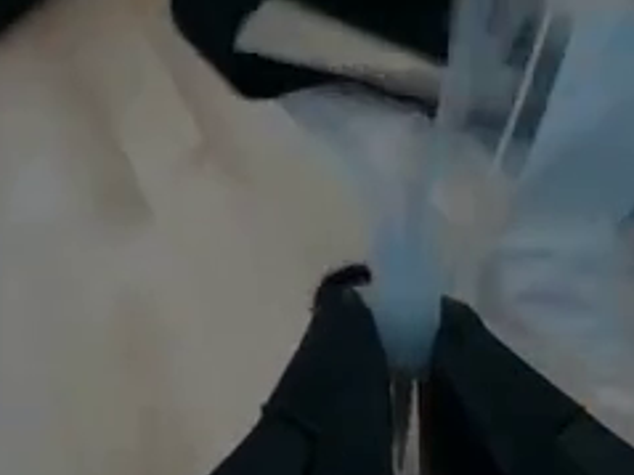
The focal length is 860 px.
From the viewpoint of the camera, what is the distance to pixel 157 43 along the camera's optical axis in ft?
1.674

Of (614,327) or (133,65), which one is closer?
(614,327)

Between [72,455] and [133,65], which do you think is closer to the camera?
[72,455]

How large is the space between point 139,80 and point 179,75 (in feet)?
0.101

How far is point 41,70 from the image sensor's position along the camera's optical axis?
1.823 ft

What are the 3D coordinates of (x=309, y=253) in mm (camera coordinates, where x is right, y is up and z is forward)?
(-4, -7, 383)

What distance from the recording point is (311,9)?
0.118 metres

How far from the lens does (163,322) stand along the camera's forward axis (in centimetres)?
40.4

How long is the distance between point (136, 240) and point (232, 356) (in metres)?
0.097

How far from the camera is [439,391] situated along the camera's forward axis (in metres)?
0.079

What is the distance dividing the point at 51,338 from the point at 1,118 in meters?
0.187

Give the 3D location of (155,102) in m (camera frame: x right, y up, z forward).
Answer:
(-0.092, 0.077, 0.485)

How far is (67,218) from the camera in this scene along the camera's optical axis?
473mm

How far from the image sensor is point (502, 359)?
85 millimetres

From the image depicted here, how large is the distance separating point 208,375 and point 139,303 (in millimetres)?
61

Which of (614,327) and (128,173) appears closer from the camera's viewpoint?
(614,327)

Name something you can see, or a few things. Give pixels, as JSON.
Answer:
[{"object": "clear plastic bag", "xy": [553, 86]}]

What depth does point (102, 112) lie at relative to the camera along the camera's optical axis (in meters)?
0.503
